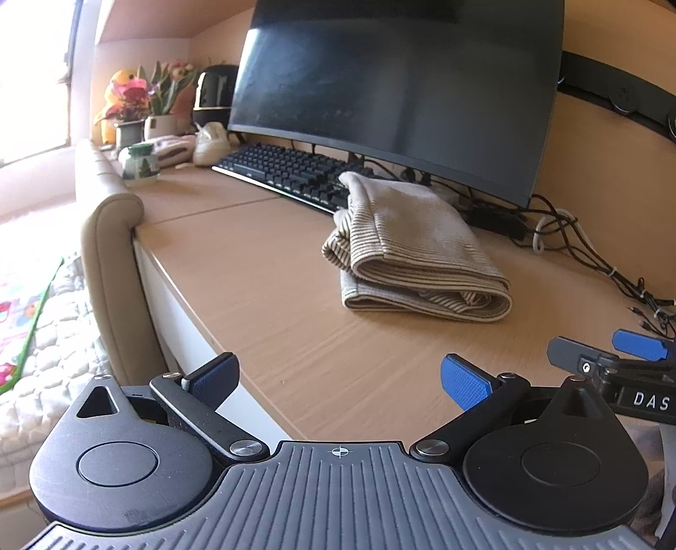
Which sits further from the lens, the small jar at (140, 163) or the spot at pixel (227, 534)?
The small jar at (140, 163).
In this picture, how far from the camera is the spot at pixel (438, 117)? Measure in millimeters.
372 millimeters.
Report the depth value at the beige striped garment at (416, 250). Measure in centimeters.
23.9 centimeters.
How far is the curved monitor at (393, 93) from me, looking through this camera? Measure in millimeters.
401 millimeters.
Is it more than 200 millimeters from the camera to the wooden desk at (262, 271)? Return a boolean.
True
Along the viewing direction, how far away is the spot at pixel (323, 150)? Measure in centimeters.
58.1 centimeters.
